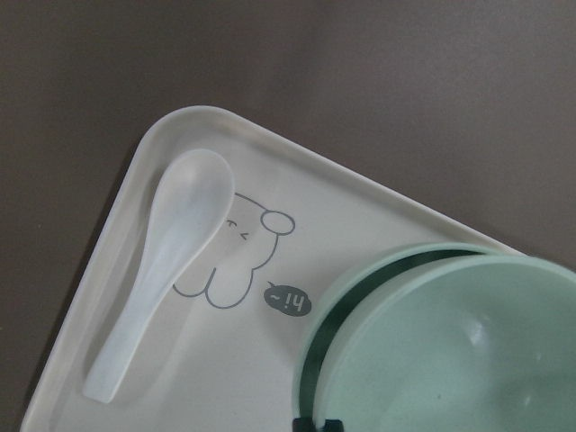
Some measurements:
The surface at (284, 344) is how far from the camera? I need it in m. Just the number.
Answer: 0.238
Estimate how far from the lens the surface at (202, 388) is. I need it in m. Just the number.
Answer: 0.235
How much is the distance from the surface at (276, 330) to the surface at (122, 114)? I need it in m. Just the number.
Answer: 0.141
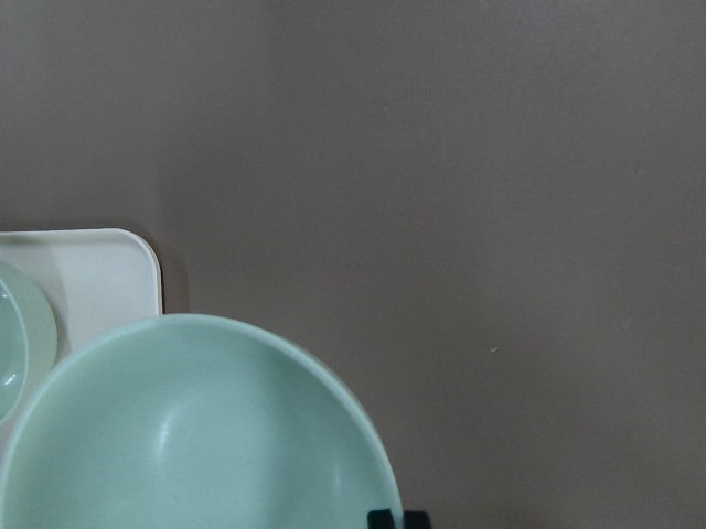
The surface at (664, 169) is how far from the camera? I need it in m. Just the number.
Answer: 0.300
Estimate how far from the lens the surface at (106, 23) is. I need it in m. Just the number.
Answer: 0.377
How much is the distance from the surface at (297, 459) to the surface at (423, 31)? I need it in m. Just the number.
Answer: 0.266
